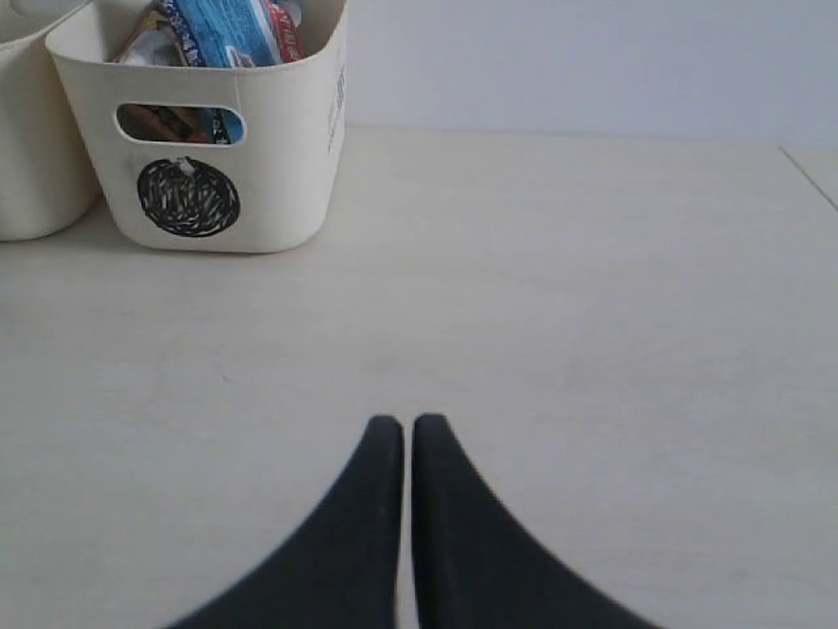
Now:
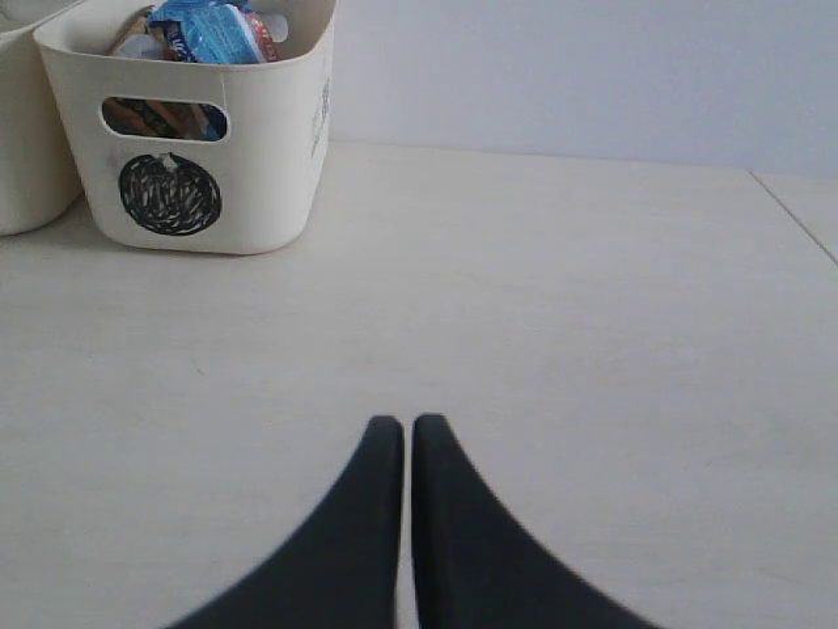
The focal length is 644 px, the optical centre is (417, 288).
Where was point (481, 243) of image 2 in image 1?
[501, 234]
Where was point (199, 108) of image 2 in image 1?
[214, 111]
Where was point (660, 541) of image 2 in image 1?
[684, 550]
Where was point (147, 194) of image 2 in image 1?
[165, 197]
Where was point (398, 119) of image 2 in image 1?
[415, 103]
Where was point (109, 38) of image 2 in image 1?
[121, 35]
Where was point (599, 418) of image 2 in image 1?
[622, 420]
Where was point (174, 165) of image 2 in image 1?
[191, 169]
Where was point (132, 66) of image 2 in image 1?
[145, 73]
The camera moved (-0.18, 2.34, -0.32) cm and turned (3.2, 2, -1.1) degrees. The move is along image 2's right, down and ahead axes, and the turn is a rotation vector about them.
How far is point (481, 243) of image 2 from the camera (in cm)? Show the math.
Same point in image 1: (501, 234)
Lens distortion: small
Corrected for the turn = (501, 234) rotated by (-3.2, -2, 1.1) degrees = (479, 272)
Disparity in y = 272 − 243 = 29 px
Pixels from centre = 272 − 288 = -16 px
Depth = (focal length × move down − pixels from centre × move ahead) / disparity = (644 × 2.34 − (-16) × (-0.32)) / 29 = (1506.96 − 5.12) / 29 = 1501.84 / 29 = 51.8 cm
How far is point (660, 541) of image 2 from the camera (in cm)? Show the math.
Same point in image 1: (684, 550)
Lens distortion: small
Corrected for the turn = (684, 550) rotated by (-3.2, -2, 1.1) degrees = (659, 594)
Disparity in y = 594 − 541 = 53 px
Pixels from centre = 594 − 288 = 306 px
Depth = (focal length × move down − pixels from centre × move ahead) / disparity = (644 × 2.34 − 306 × (-0.32)) / 53 = (1506.96 − (-97.92)) / 53 = 1604.88 / 53 = 30.3 cm
